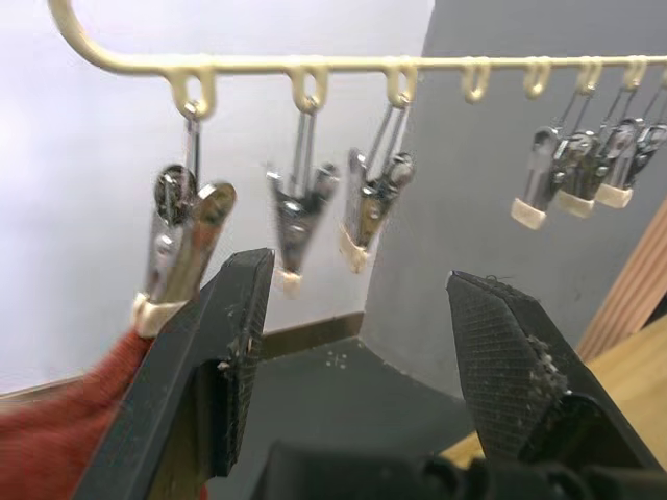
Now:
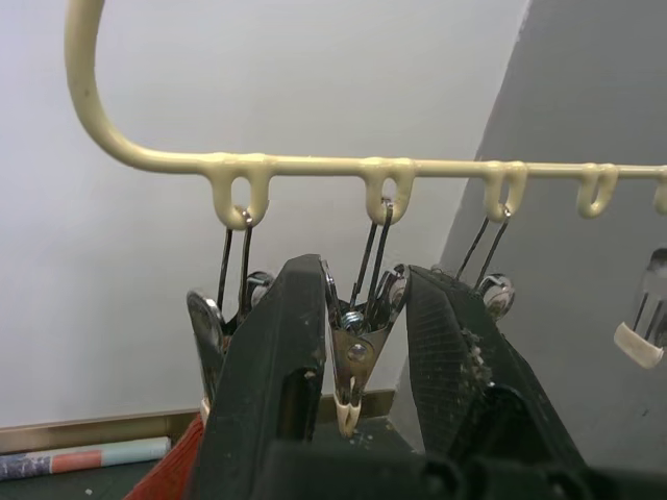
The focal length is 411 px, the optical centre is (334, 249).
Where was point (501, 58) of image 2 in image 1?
out of view
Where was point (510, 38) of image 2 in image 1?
out of view
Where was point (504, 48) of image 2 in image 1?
out of view
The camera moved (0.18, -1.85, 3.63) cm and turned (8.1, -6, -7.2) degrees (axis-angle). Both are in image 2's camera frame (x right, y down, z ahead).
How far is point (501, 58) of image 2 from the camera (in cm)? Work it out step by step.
Same point in image 1: out of view, so can't triangulate
Depth by eye ≈ 85.1 cm
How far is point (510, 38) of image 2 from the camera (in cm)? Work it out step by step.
Same point in image 1: out of view, so can't triangulate
Depth by eye ≈ 84.0 cm
